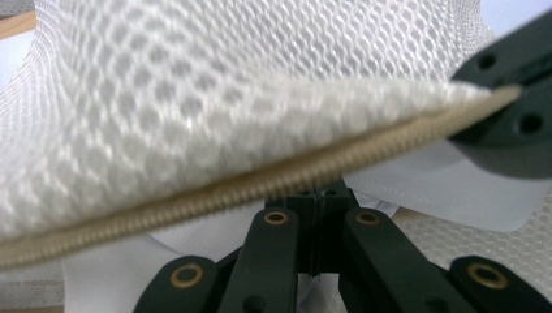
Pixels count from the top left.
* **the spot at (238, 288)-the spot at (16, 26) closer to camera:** The spot at (238, 288)
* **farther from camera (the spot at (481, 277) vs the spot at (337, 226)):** The spot at (337, 226)
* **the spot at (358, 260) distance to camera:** 6.1 cm
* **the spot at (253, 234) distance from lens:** 6.7 cm
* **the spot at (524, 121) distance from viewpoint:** 5.6 cm
